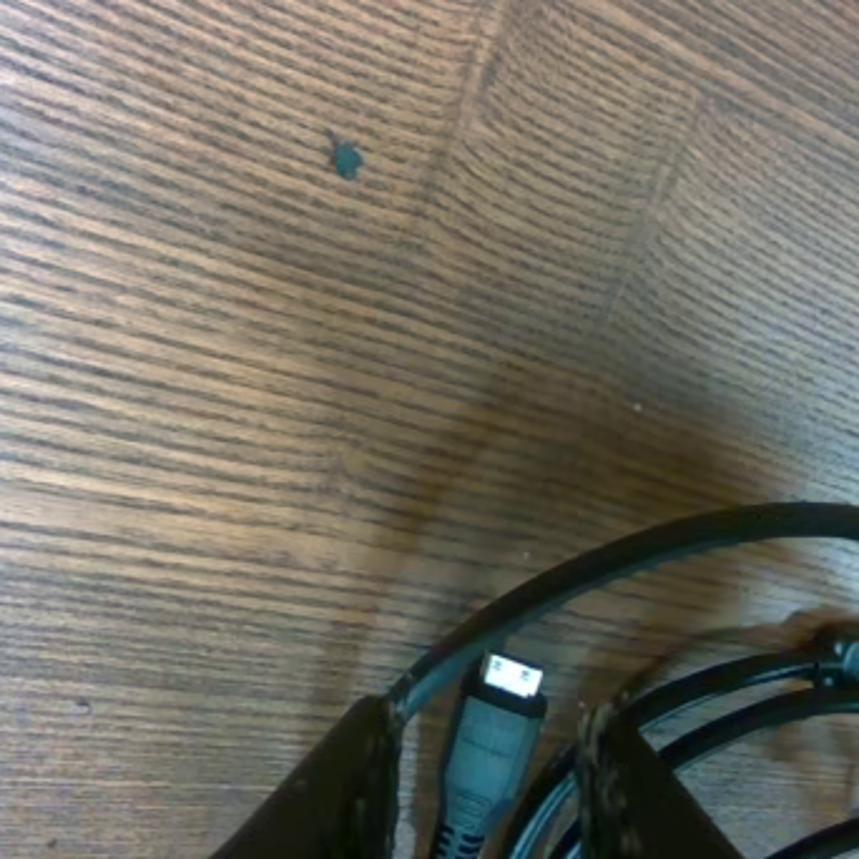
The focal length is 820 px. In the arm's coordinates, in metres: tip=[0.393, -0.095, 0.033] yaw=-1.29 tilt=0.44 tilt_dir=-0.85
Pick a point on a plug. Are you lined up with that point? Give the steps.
Plug: pixel (501, 714)
Going straight down, the gripper lands at: (385, 588)
Gap right in the picture ≈ 0.017 m
Gap up in the picture ≈ -0.024 m
Picture right, in the arm's axes = (cos(yaw), sin(yaw)) = (cos(-1.29), sin(-1.29)) = (0.277, -0.961)
Picture up, in the arm's axes = (-sin(yaw), cos(yaw)) = (0.961, 0.277)
Move = gap right × picture right + gap up × picture up = 0.017 × (0.277, -0.961) + (-0.024) × (0.961, 0.277) = (-0.018, -0.023) m
Goal = tip + move = (0.393, -0.095) + (-0.018, -0.023) = (0.375, -0.118) m
Length of the move = √((-0.018)² + (-0.023)²) = 0.029 m
Lined up (within 0.02 m)? 0.029 ≥ 0.02, so no
